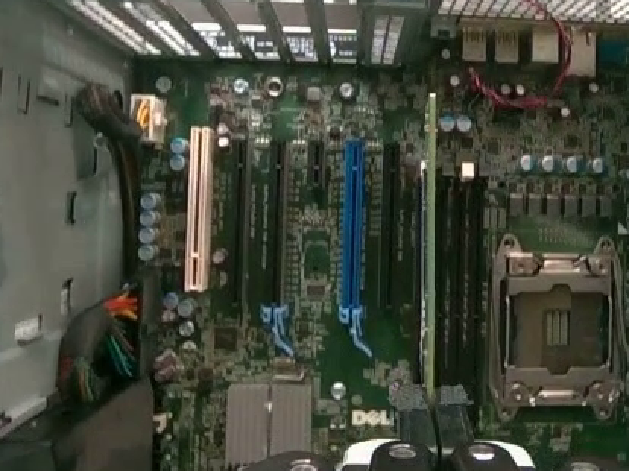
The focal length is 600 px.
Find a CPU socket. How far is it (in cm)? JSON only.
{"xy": [555, 357], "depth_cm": 33.3}
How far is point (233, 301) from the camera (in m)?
0.32
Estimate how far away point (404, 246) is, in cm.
33.2
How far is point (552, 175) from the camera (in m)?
0.34
